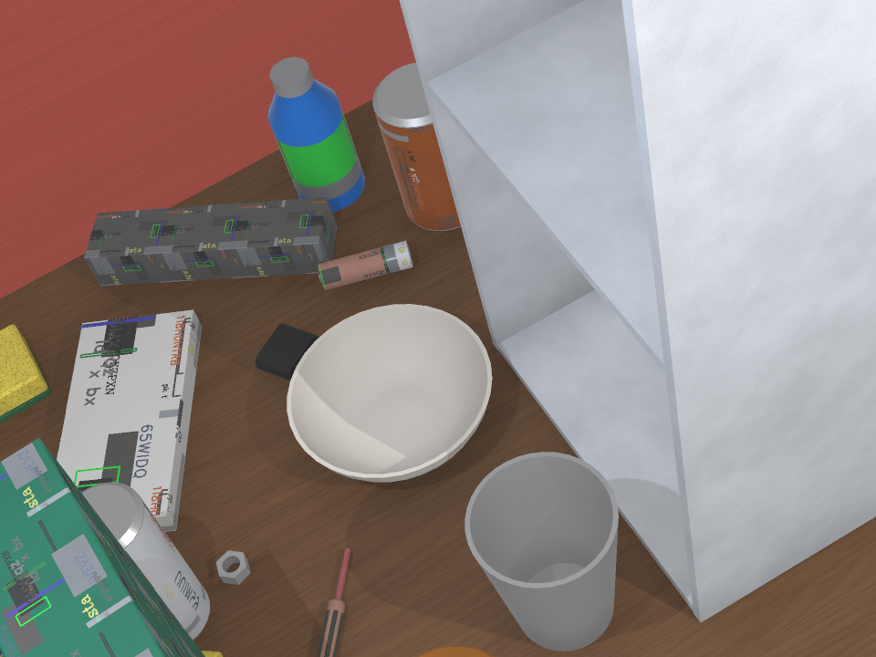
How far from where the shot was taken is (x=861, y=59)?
0.586m

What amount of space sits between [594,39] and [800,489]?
284 mm

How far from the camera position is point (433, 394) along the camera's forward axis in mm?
1024

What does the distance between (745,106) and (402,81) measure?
1.676 ft

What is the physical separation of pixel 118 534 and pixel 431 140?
368 mm

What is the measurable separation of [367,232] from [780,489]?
437 mm

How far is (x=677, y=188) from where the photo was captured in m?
0.585

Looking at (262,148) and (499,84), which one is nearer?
(499,84)

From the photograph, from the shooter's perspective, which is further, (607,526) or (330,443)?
(330,443)

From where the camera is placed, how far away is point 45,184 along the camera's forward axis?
137.0 centimetres

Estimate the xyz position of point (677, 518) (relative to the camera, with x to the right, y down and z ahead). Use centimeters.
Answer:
(15.3, 12.2, 92.5)

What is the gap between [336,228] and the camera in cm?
114.0

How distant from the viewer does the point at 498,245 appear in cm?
96.4

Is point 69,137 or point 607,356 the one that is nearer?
point 607,356

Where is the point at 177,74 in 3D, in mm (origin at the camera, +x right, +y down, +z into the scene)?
(-245, -239, 1361)

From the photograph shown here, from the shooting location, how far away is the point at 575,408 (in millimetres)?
991

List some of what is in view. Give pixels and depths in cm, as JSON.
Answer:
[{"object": "box", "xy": [133, 407], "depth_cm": 104.6}, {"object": "nut", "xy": [230, 560], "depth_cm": 97.3}]

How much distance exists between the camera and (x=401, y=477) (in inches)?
37.27
